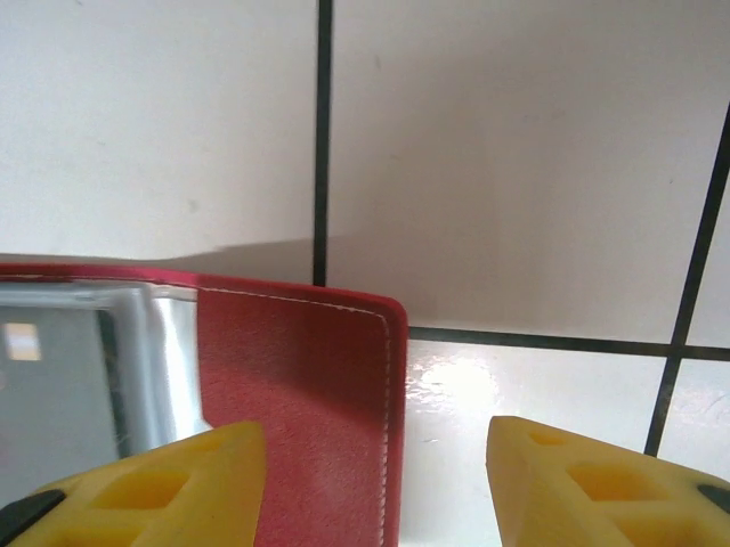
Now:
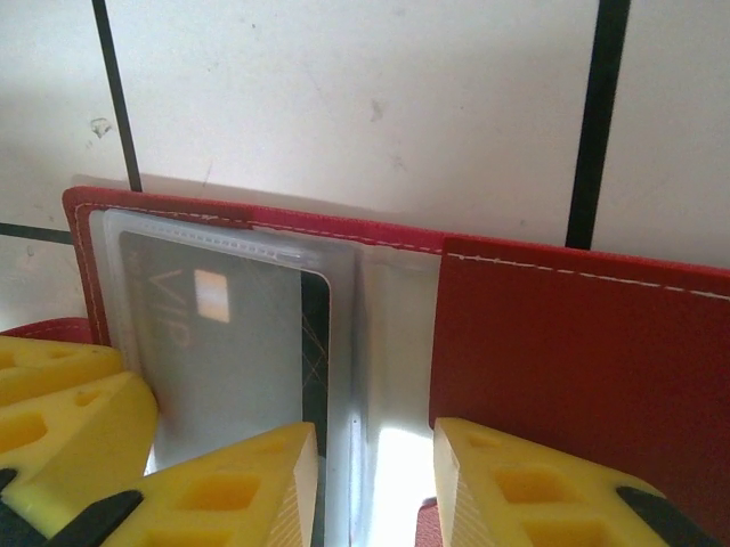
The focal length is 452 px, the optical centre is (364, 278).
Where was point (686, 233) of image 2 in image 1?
[371, 279]
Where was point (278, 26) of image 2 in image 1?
[121, 146]
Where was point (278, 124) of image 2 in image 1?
[121, 210]
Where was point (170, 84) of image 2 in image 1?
[26, 175]
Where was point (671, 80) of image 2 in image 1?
[353, 201]
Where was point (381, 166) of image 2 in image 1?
[197, 241]
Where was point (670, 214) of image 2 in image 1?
[362, 270]
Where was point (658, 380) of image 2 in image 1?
[364, 362]
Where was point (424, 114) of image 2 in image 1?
[224, 210]
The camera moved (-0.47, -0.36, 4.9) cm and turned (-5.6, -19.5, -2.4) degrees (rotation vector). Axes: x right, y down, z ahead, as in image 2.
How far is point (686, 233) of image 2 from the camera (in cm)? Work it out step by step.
Same point in image 1: (371, 279)
Lens distortion: small
With the camera's turn undone = (371, 279) rotated by (5.6, 19.5, 2.4) degrees = (533, 237)
Shift in x = 533 - 686 = -153 px
Pixels from centre = 533 - 364 = 169 px
Depth = (focal length × move right - pixels from centre × move ahead) / shift = (452 × (-0.47) - 169 × 4.9) / (-153) = (-212.44 - 828.1) / (-153) = -1040.54 / (-153) = 6.8 cm
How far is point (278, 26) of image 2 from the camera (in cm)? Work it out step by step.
Same point in image 1: (121, 146)
Lens distortion: small
With the camera's turn undone = (121, 146) rotated by (5.6, 19.5, 2.4) degrees = (296, 107)
Shift in y = 107 - 26 = 81 px
Pixels from centre = 107 - 278 = -171 px
Depth = (focal length × move down - pixels from centre × move ahead) / shift = (452 × (-0.36) - (-171) × 4.9) / 81 = (-162.72 - (-837.9)) / 81 = 675.18 / 81 = 8.3 cm
